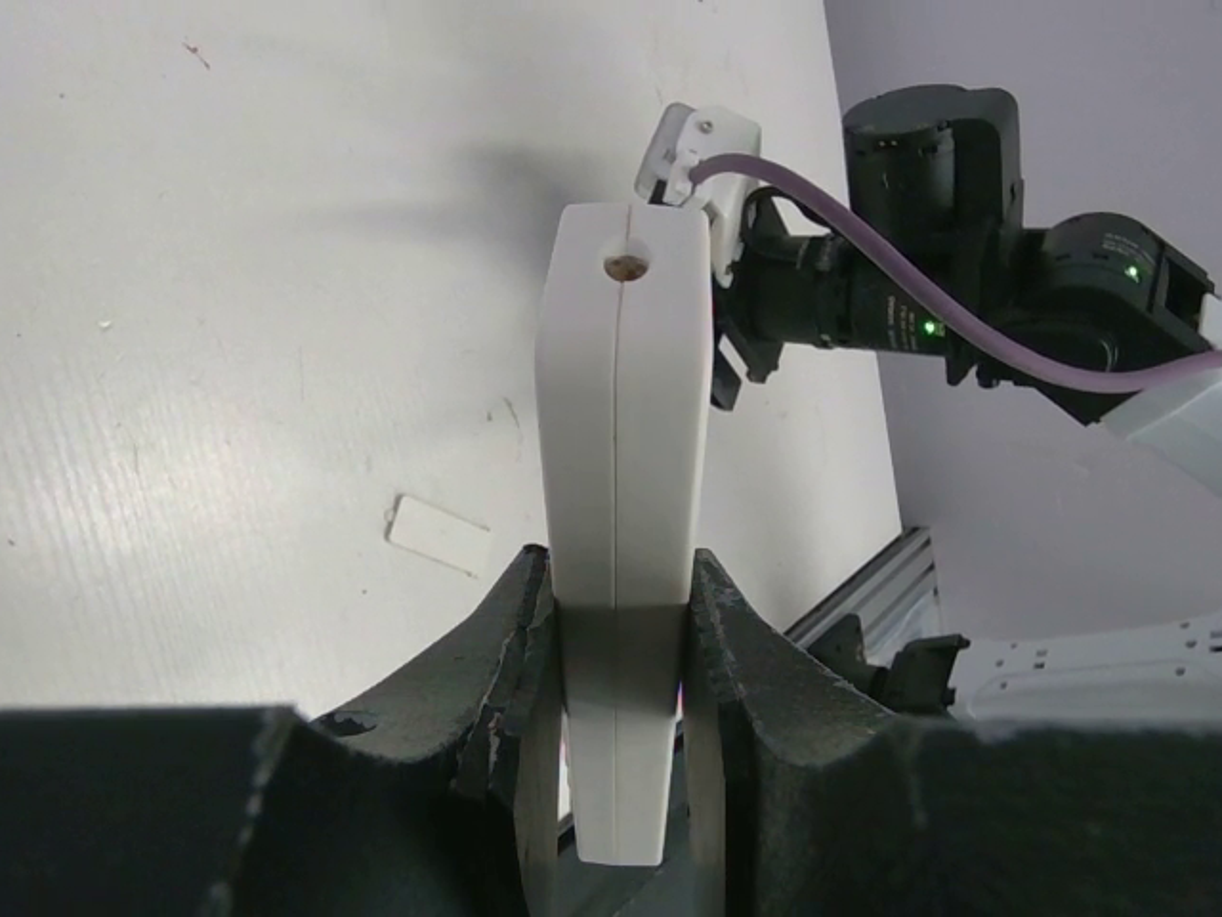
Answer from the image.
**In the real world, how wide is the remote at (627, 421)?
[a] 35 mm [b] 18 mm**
b

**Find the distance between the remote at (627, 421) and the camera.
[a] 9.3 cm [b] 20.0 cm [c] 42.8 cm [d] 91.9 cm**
a

